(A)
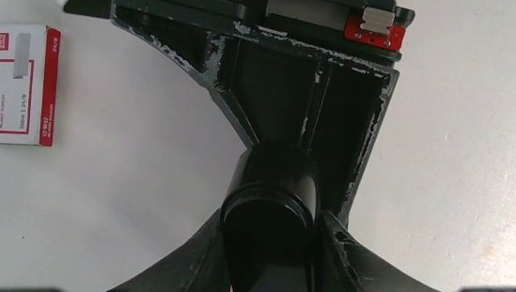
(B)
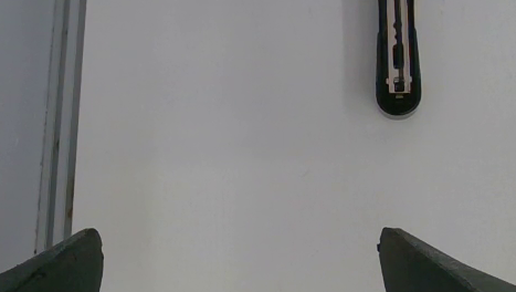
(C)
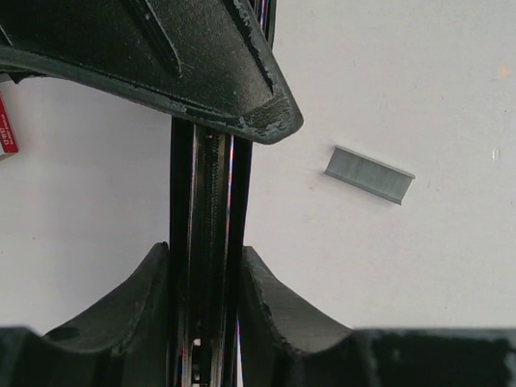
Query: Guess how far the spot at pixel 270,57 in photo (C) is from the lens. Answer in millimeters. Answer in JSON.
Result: {"answer_mm": 109}
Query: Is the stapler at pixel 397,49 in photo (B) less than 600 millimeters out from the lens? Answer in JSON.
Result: {"answer": true}
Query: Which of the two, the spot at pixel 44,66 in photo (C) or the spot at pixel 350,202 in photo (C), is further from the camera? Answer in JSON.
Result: {"answer": "spot at pixel 350,202 in photo (C)"}
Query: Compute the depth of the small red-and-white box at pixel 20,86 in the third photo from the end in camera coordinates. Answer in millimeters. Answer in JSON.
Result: {"answer_mm": 238}
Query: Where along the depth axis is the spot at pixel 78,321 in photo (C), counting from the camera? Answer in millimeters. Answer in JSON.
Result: {"answer_mm": 77}
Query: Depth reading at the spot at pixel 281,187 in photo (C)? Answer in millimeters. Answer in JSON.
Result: {"answer_mm": 201}
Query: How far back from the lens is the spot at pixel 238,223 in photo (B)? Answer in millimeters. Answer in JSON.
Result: {"answer_mm": 336}
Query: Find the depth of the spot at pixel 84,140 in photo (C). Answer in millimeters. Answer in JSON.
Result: {"answer_mm": 230}
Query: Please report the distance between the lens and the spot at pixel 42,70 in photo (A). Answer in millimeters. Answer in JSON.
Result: {"answer_mm": 237}
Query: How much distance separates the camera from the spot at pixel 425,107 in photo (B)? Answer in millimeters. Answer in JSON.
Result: {"answer_mm": 326}
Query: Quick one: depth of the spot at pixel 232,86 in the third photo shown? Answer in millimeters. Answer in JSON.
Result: {"answer_mm": 107}
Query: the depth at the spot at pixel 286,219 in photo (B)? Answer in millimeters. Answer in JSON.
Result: {"answer_mm": 328}
